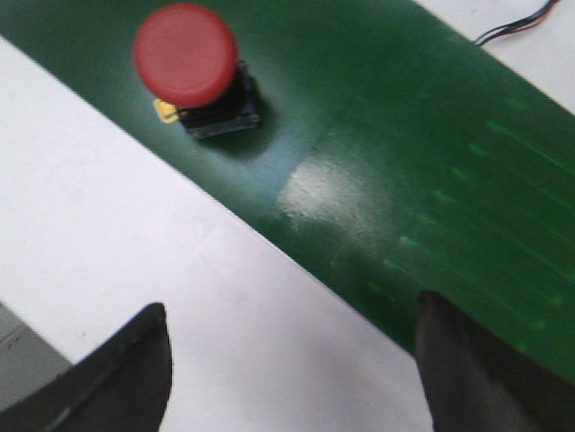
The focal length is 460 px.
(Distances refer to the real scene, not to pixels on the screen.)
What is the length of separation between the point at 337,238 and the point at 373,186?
0.032 m

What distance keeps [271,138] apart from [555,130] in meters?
0.142

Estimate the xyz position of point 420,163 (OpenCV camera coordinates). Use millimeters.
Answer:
(67, -27, 234)

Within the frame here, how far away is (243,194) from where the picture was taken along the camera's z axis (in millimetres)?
238

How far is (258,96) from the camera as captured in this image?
0.239 metres

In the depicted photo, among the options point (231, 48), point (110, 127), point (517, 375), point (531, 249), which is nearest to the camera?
point (517, 375)

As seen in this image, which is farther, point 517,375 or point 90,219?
point 90,219

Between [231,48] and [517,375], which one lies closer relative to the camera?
[517,375]

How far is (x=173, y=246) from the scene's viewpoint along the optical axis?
12.20 inches

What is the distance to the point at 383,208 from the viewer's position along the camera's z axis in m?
0.235

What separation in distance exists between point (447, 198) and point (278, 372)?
0.517 feet

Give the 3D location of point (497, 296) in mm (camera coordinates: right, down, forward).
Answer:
(104, 40, 231)

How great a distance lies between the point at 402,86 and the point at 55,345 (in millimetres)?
272

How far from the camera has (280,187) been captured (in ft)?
0.778

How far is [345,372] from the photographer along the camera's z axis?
304mm

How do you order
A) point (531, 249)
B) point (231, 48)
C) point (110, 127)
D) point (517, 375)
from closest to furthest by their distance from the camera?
point (517, 375) < point (231, 48) < point (531, 249) < point (110, 127)

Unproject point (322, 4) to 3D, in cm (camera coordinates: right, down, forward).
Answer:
(1.8, -10.9, 23.9)

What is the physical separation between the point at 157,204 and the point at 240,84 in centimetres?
12.4

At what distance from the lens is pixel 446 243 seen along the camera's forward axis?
0.233 m

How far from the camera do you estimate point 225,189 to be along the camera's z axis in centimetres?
23.8

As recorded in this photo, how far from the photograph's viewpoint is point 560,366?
0.752 ft

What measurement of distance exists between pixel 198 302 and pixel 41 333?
0.345 ft

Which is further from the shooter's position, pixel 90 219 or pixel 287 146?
pixel 90 219
